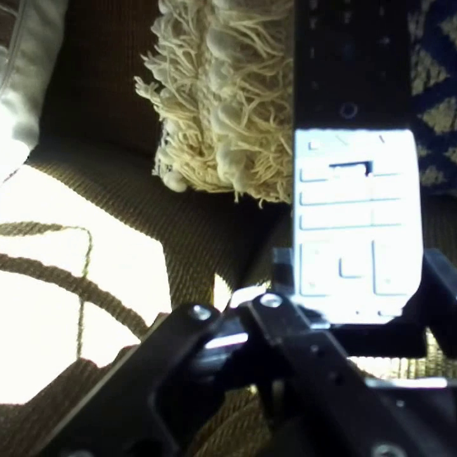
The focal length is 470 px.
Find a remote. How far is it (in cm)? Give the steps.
Position in the image: (355, 192)
Endpoints: (294, 161), (416, 161)
Apparent size = 416 − 294 = 122 px
True size ≈ 4.2 cm
Depth = focal length × true size ÷ apparent size = 470 × 4.2 ÷ 122 = 16.2 cm
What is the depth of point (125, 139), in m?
0.362
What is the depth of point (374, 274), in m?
0.152
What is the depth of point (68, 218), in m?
0.267
